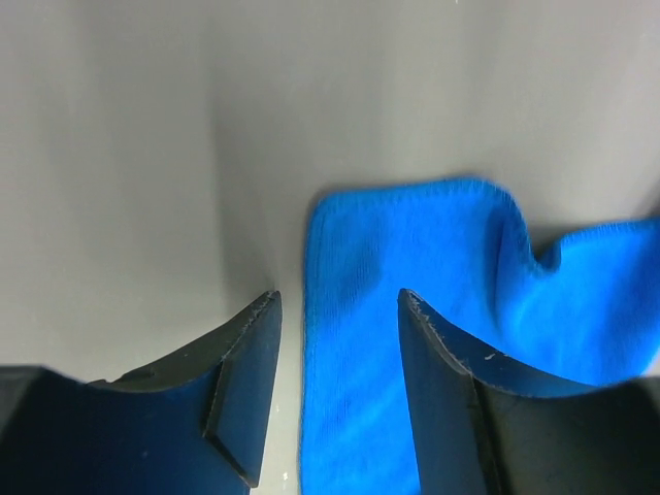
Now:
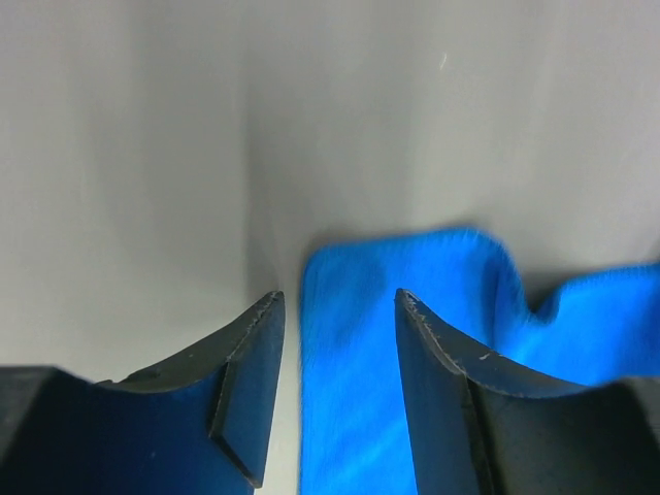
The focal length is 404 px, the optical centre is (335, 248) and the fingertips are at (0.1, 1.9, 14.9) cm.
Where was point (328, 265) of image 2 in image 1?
[333, 218]
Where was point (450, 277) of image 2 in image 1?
[455, 230]
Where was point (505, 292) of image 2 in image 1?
[512, 241]
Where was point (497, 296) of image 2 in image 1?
[502, 247]
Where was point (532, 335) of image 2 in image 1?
[538, 286]
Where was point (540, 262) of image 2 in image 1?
[543, 213]
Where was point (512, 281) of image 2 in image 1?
[518, 229]
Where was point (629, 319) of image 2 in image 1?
[626, 271]
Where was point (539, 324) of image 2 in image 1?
[544, 274]
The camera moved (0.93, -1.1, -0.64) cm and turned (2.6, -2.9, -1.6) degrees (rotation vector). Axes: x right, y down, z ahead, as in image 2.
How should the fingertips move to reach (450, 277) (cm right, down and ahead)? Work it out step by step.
Match in image 1: (455, 230)
Lens distortion: small
Without the rotation = (455, 230) rotated by (-2.6, 2.9, 1.6) degrees = (478, 252)
Parallax in x = 478 - 450 = 28 px
Pixels from centre = 478 - 335 = 143 px
Depth = (focal length × move right - pixels from centre × move ahead) / parallax = (404 × 0.93 - 143 × (-0.64)) / 28 = (375.72 - (-91.52)) / 28 = 467.24 / 28 = 16.7 cm
Right of the camera = (x - centre x) × depth / focal length = (450 - 335) × 16.7 / 404 = 4.8 cm
Down from the camera = (y - centre y) × depth / focal length = (277 - 248) × 16.7 / 404 = 1.2 cm
Offset = (right, down, depth) - fingertips = (4.8, 1.2, 16.7) - (0.1, 1.9, 14.9) = (4.7, -0.7, 1.8) cm
Between the fingers? no
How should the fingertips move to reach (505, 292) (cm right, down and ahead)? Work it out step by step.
Match in image 1: (512, 241)
Lens distortion: small
Without the rotation = (512, 241) rotated by (-2.6, 2.9, 1.6) degrees = (537, 265)
Parallax in x = 537 - 505 = 32 px
Pixels from centre = 537 - 335 = 202 px
Depth = (focal length × move right - pixels from centre × move ahead) / parallax = (404 × 0.93 - 202 × (-0.64)) / 32 = (375.72 - (-129.28)) / 32 = 505 / 32 = 15.8 cm
Right of the camera = (x - centre x) × depth / focal length = (505 - 335) × 15.8 / 404 = 6.6 cm
Down from the camera = (y - centre y) × depth / focal length = (292 - 248) × 15.8 / 404 = 1.7 cm
Offset = (right, down, depth) - fingertips = (6.6, 1.7, 15.8) - (0.1, 1.9, 14.9) = (6.5, -0.2, 0.9) cm
Between the fingers? no
